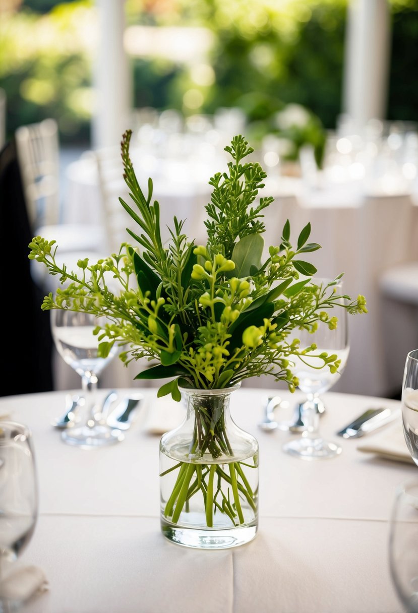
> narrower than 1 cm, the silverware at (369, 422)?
no
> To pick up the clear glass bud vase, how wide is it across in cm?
8.2
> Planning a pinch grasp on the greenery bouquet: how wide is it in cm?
26.5
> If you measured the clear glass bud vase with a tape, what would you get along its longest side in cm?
13.5
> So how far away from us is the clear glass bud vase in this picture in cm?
95.4
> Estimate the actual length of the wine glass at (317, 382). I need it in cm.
17.8
